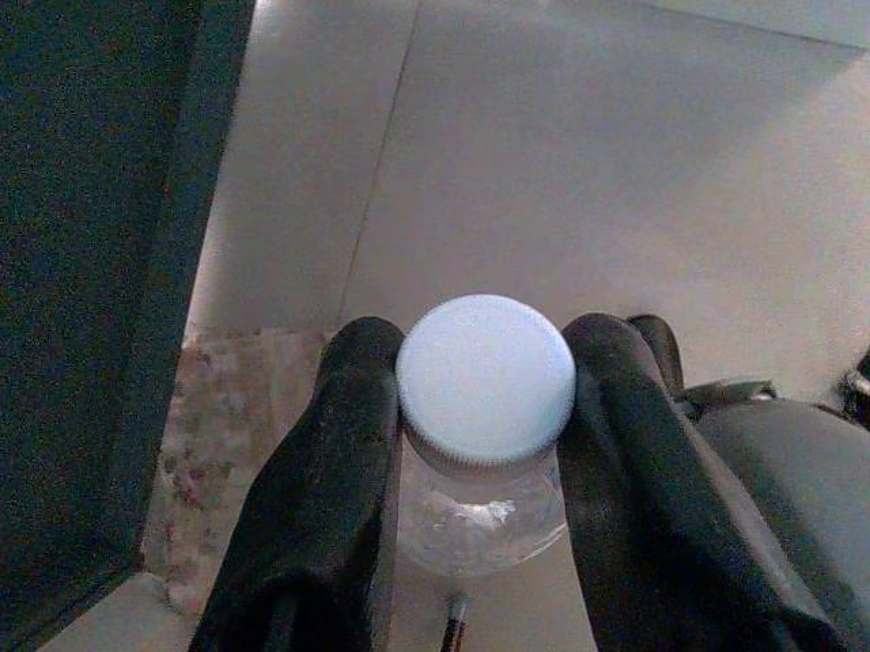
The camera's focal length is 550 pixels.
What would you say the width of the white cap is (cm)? about 2.7 cm
